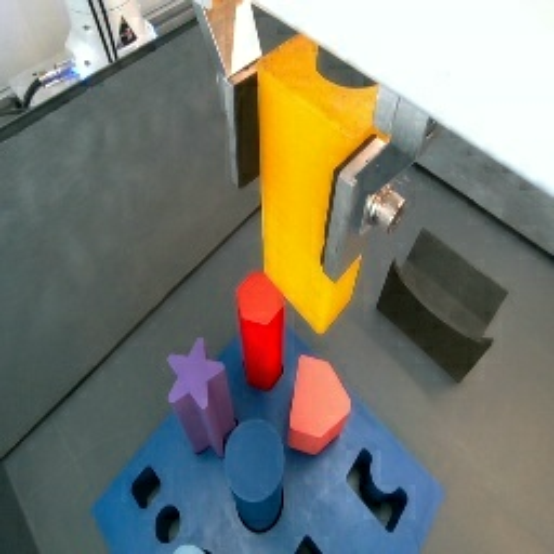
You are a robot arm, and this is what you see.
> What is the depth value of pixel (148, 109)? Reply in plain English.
Its depth is about 0.433 metres.
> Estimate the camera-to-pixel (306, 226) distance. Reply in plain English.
I'd say 0.156 metres.
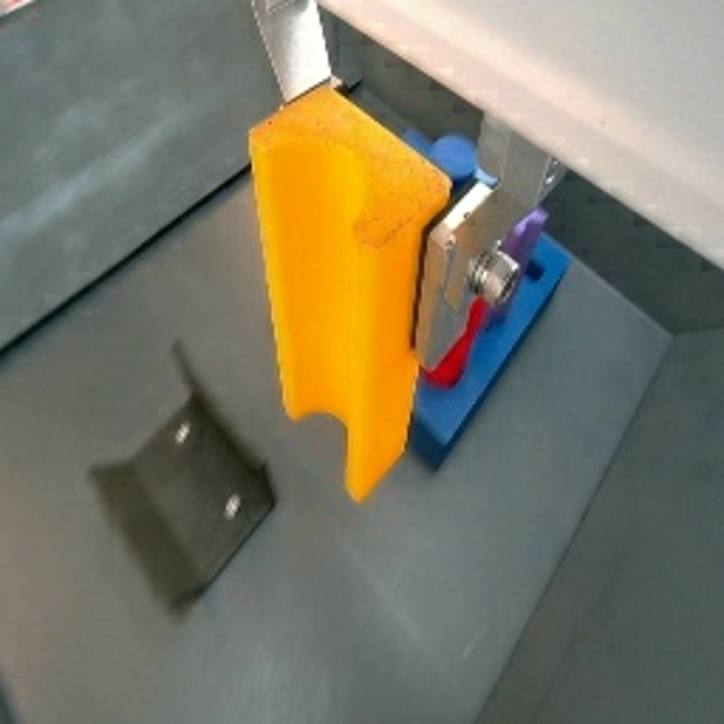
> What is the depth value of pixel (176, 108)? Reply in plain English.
Its depth is about 0.527 metres.
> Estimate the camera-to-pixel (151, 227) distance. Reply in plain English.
I'd say 0.513 metres.
